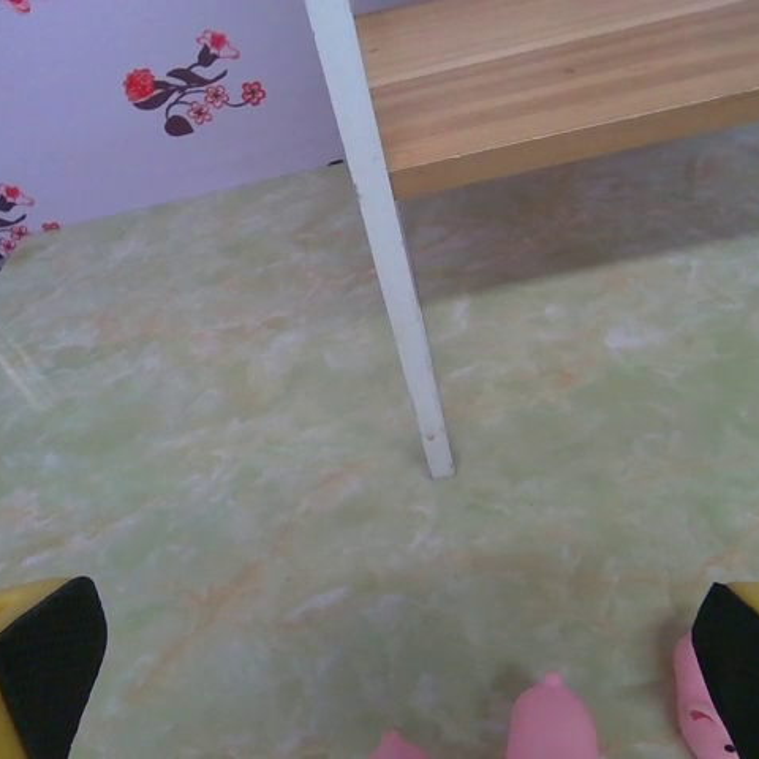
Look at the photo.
Which half of the frame is the better place to drop a tool that must not touch the toy, right or left? left
Does the toy fall inside the left half of the frame? no
